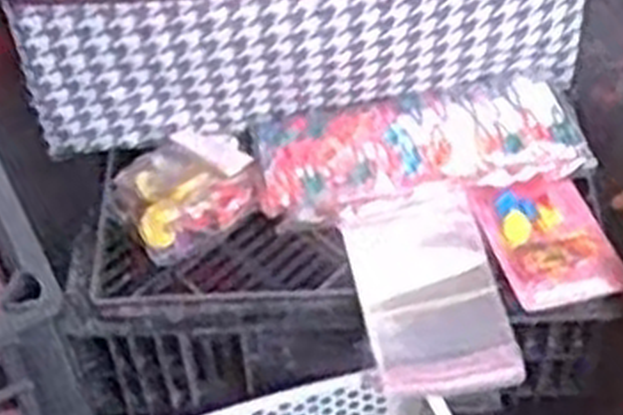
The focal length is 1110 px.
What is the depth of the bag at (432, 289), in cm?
74.8
